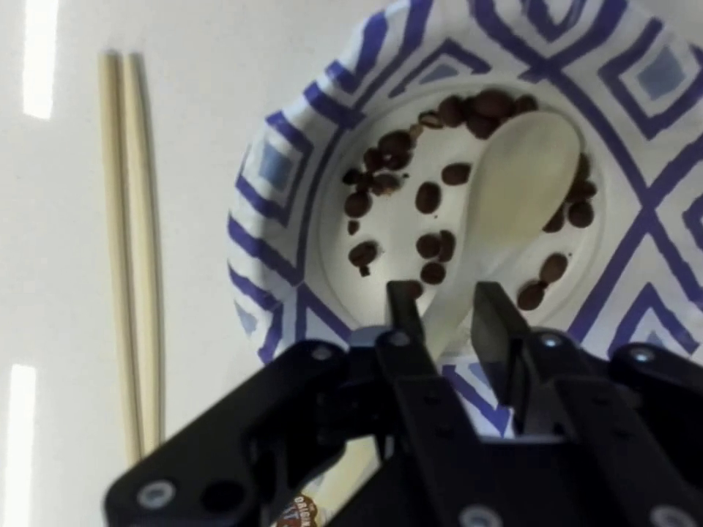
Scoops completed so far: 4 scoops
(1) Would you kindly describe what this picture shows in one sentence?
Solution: A black robotic gripper is positioned over a pale spoon resting in a patterned bowl with scattered dark brown bean-like pieces, while a pair of wooden chopsticks lies to the left.
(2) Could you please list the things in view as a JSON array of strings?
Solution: ["patterned bowl", "pale spoon", "dark brown bean-like pieces", "wooden chopsticks", "black gripper"]
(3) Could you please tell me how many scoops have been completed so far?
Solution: 4 scoops
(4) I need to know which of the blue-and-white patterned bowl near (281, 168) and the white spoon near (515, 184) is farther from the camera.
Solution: Farther: the white spoon
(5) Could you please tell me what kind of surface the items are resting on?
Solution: A glossy white surface
